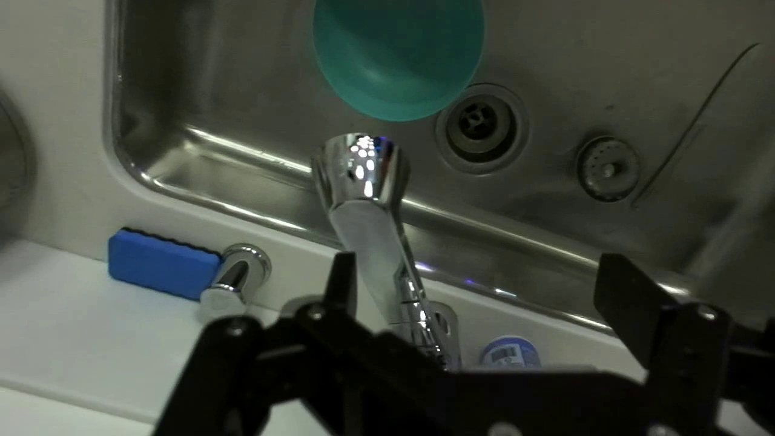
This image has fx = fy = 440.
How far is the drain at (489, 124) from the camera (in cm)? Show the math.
Physical span ≈ 11.3 cm
Endpoints: (448, 162), (518, 98)
Span in the image = √((518 − 448)² + (162 − 98)²) = 95 px
Distance from the camera = focal length × physical span / span in the image = 440 × 11.3 / 95 = 52.3 cm
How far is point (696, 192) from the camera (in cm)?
56.7
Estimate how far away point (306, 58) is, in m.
0.517
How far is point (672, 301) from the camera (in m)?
0.127
